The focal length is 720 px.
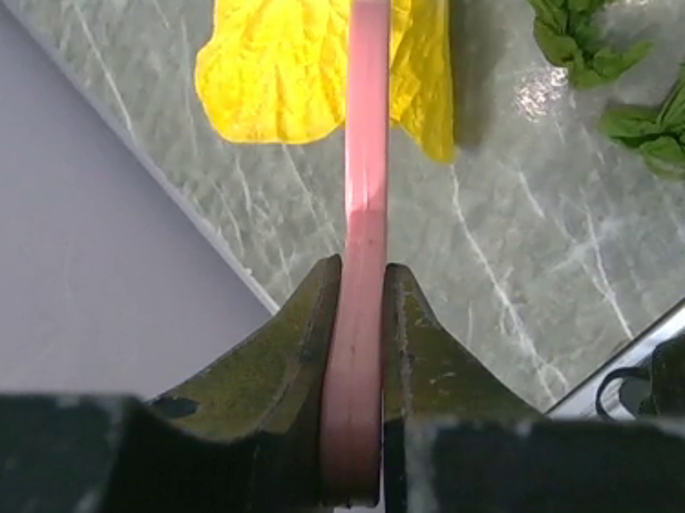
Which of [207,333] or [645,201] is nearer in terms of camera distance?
[645,201]

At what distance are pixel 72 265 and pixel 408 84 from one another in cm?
28.1

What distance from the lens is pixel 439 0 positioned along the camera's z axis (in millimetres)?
341

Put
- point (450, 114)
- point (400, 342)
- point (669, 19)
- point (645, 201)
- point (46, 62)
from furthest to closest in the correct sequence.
point (46, 62) > point (450, 114) > point (645, 201) > point (669, 19) > point (400, 342)

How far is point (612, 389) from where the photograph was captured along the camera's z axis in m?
0.385

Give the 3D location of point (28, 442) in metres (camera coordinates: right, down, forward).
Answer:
(-0.015, 0.009, 0.035)

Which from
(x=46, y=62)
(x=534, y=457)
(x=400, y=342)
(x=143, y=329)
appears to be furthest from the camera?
(x=46, y=62)

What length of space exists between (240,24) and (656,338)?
0.263 metres

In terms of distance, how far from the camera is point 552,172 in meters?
0.369

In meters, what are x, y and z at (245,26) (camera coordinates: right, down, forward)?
(-0.045, -0.108, 0.332)

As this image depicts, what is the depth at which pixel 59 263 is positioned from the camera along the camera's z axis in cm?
49.4

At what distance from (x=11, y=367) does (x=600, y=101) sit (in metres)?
0.360

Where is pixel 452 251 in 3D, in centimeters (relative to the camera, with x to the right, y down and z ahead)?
(6.5, -0.4, 41.8)

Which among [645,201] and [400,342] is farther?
[645,201]

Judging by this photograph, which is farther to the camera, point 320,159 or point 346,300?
point 320,159

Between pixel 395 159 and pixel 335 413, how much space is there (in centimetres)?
34.3

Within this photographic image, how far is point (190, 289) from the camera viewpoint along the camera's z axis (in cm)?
53.5

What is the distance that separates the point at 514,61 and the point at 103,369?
1.013 feet

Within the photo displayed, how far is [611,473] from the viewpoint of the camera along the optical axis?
0.108 ft

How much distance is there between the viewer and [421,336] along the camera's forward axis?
0.099 meters

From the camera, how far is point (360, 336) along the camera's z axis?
0.327 ft

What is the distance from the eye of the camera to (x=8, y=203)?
0.505m

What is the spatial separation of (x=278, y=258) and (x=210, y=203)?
0.219 feet
